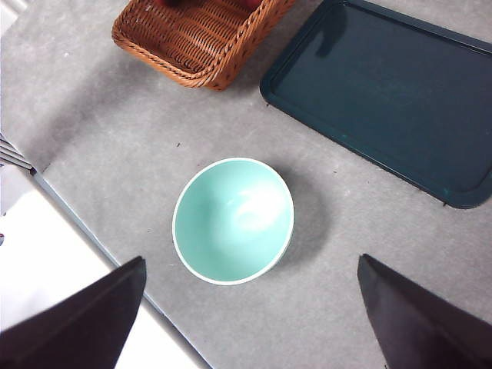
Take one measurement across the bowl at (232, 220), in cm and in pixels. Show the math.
Physical span: about 12.1 cm
Opposite edges: (233, 157), (233, 284)
Apparent span = 284 - 157 = 127 px
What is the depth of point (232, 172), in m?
0.357
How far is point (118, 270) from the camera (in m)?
0.108
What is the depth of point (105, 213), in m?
0.435
